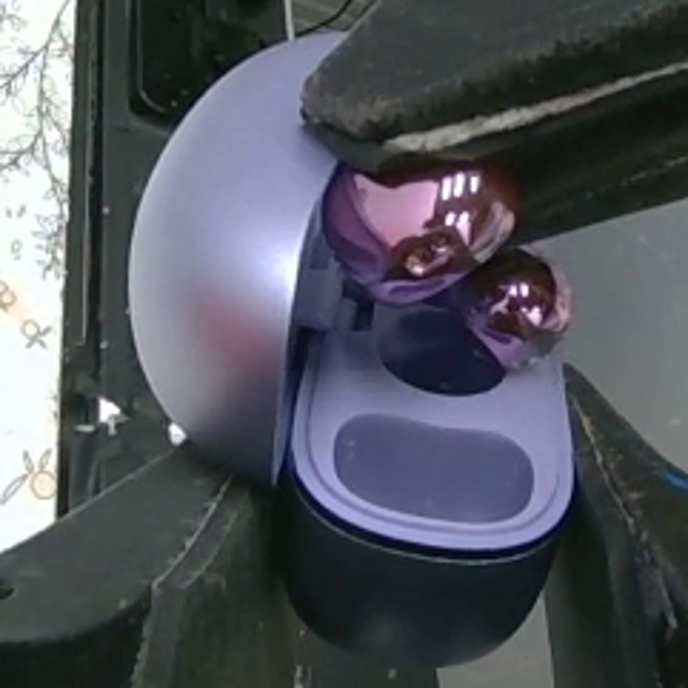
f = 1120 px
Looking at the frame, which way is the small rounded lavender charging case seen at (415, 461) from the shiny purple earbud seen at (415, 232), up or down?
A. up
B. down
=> B
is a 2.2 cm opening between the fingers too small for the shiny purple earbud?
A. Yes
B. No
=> B
